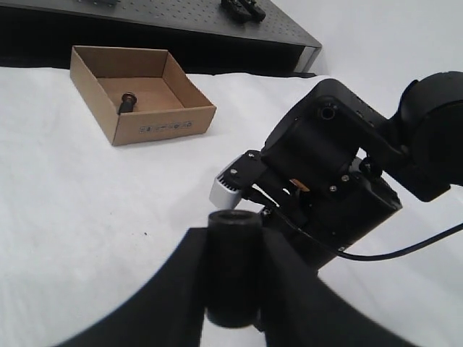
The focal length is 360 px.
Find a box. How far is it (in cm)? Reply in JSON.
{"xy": [161, 118], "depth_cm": 45.7}
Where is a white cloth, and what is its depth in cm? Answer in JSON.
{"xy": [95, 213], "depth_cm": 36.3}
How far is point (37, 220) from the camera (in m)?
0.334
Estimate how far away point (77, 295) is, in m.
0.300
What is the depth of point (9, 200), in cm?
33.6
